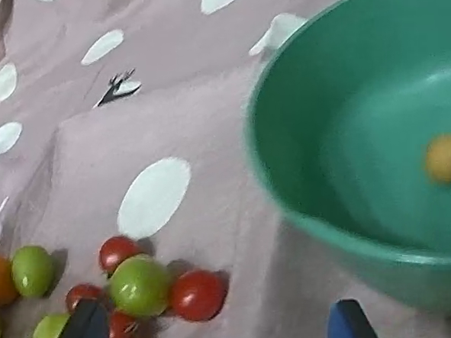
Answer: to be horizontally centred in the photo, the green tomato @ 30,265 moves right.
To place the green tomato @ 30,265 at the green fruit @ 140,286, the robot would have to move it horizontally to the right in the image.
